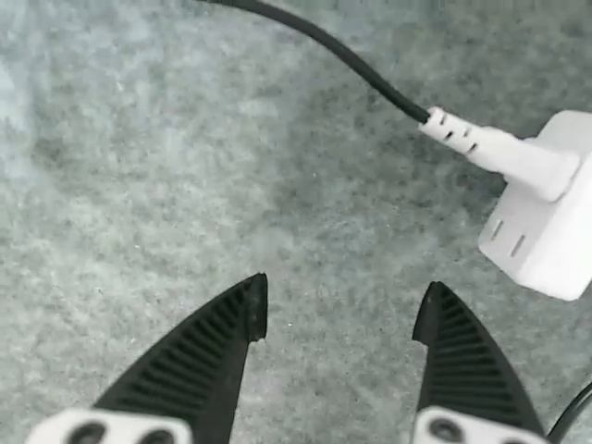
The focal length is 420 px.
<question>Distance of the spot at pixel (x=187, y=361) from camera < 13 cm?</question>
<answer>yes</answer>
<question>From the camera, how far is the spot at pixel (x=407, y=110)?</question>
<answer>about 12.6 cm</answer>
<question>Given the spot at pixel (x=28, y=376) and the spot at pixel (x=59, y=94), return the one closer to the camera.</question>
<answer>the spot at pixel (x=59, y=94)</answer>
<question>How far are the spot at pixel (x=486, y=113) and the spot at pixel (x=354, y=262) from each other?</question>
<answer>about 6.4 cm</answer>
